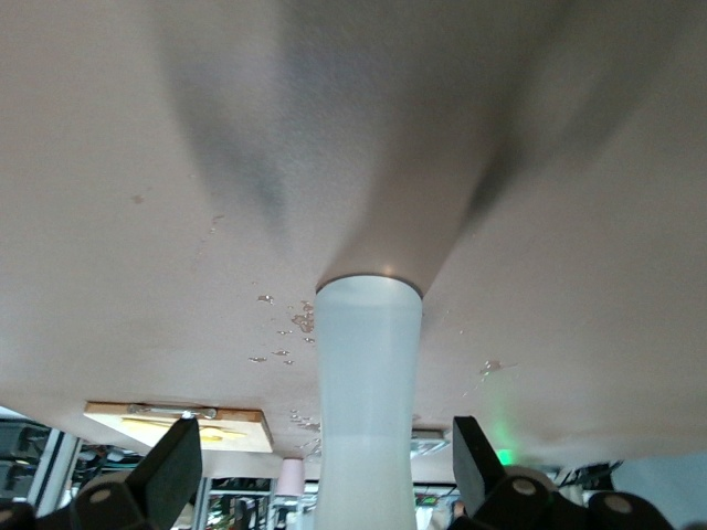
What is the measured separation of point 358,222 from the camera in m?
0.21

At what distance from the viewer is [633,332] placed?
0.33 metres

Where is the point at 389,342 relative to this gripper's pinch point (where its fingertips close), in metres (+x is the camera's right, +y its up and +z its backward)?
(0.030, 0.017, -0.079)

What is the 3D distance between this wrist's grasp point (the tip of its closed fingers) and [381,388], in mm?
71

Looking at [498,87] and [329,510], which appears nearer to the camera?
[498,87]

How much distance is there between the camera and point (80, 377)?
0.48 meters

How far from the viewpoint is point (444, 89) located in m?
0.15

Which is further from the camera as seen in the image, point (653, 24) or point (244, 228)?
point (244, 228)

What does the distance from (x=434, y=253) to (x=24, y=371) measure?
0.48 metres

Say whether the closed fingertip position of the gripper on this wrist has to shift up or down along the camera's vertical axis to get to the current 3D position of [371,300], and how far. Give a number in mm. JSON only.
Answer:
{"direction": "up", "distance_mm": 40}

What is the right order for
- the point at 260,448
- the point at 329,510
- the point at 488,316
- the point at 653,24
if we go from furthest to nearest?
1. the point at 260,448
2. the point at 488,316
3. the point at 329,510
4. the point at 653,24

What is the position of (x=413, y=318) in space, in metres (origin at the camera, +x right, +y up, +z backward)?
(0.035, -0.032, -0.262)

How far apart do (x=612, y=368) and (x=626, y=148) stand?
313 mm

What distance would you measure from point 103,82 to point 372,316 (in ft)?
0.55

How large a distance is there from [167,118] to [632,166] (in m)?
0.19

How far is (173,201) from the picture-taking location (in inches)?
7.98

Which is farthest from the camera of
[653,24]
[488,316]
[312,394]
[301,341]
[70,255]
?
[312,394]

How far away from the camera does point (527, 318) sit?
1.021ft

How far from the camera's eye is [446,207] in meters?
0.20

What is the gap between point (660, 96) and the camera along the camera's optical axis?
0.15 m

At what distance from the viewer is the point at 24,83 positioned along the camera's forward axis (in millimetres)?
147

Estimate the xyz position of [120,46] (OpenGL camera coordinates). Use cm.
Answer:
(-7.5, 7.0, -13.5)

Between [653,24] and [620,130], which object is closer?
[653,24]

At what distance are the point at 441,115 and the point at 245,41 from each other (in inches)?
2.81

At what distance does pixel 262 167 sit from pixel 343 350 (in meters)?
0.11

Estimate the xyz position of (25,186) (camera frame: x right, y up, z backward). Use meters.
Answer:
(-0.152, 0.037, -0.195)

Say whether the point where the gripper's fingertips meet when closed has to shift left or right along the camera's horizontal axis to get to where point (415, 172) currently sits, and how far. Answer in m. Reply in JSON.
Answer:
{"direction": "right", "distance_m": 0.036}
